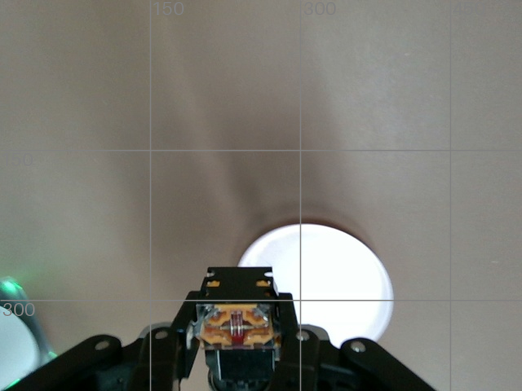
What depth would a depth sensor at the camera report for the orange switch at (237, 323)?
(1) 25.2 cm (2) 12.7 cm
(2)
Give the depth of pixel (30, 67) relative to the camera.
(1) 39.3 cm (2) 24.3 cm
(1)
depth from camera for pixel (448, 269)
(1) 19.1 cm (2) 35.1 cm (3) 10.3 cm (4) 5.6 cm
(2)
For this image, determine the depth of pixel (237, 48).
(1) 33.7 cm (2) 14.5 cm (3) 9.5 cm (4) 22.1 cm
(1)
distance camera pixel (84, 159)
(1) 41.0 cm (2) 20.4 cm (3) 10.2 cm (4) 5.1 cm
(1)
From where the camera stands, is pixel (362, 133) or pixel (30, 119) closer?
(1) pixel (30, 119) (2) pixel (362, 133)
(2)
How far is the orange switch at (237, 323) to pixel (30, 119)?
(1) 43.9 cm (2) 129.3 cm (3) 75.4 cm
(1)
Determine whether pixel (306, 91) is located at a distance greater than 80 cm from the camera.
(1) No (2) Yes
(1)
